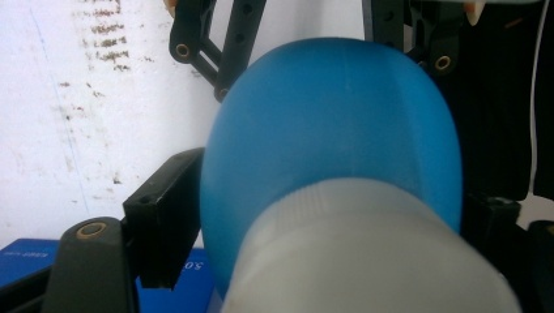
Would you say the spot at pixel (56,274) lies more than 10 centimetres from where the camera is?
No
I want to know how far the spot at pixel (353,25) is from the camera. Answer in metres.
0.236 metres.
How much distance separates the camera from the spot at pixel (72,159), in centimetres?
Close to 28.8 centimetres.
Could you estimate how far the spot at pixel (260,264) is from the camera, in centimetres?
The depth is 5.4 centimetres.
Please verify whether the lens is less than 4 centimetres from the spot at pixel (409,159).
No
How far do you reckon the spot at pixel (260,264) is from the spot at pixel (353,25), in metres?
~0.233 metres
